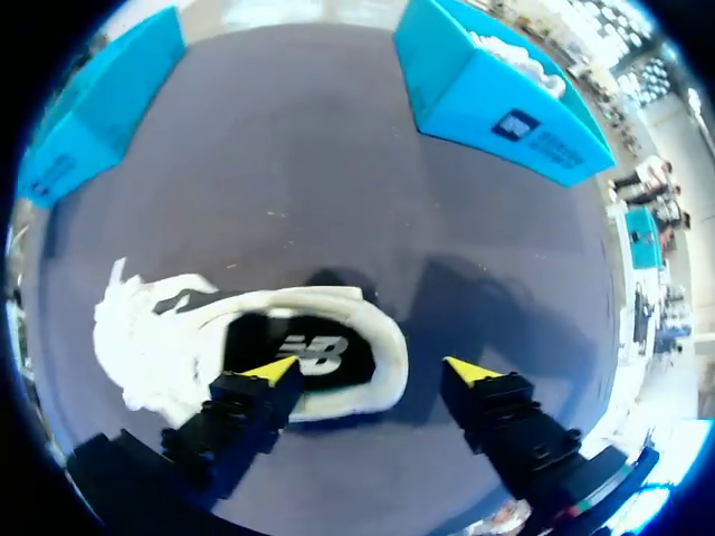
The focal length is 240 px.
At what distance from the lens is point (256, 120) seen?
0.201 metres

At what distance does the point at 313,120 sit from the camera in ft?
0.715

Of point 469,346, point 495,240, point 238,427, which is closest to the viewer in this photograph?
point 238,427

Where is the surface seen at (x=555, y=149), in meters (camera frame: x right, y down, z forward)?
(0.271, -0.186, 0.232)

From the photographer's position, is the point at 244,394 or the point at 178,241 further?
the point at 178,241

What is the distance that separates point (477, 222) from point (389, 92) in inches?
8.40

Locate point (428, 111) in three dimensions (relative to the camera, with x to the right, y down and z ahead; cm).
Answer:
(6.4, -18.8, 21.9)

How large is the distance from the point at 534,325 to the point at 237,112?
0.472 m

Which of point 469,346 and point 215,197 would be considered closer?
point 215,197

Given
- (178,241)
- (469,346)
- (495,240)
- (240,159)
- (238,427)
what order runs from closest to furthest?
(238,427)
(178,241)
(240,159)
(469,346)
(495,240)

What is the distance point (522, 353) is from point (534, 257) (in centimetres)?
13.5

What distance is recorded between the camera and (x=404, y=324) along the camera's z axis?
21.8 cm

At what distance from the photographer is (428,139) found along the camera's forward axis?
9.93 inches

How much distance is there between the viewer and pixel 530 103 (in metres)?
0.164

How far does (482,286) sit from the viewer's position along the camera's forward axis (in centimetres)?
24.6

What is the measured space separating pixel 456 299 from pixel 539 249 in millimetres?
175

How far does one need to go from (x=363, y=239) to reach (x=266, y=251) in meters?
0.090

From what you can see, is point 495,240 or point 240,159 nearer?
point 240,159

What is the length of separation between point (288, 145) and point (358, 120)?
3.43 inches

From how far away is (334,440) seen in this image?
0.615 ft

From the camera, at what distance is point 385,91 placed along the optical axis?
24.9 centimetres

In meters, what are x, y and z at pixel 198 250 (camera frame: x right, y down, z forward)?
(-0.165, -0.022, 0.176)

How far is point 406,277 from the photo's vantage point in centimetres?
22.3
